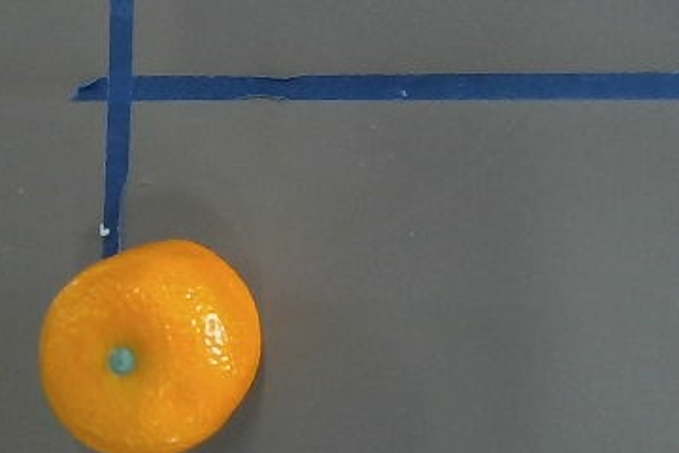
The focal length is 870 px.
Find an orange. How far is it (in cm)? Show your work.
Pixel: (151, 342)
Endpoints: (49, 402), (253, 300)
Size in the image = √((253 - 49)² + (402 - 300)²) = 228 px
Actual size ≈ 7.6 cm
Distance = focal length · actual size / size in the image = 870 · 7.6 / 228 = 29.0 cm
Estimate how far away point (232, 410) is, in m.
0.308
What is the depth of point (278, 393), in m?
0.335
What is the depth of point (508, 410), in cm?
32.4
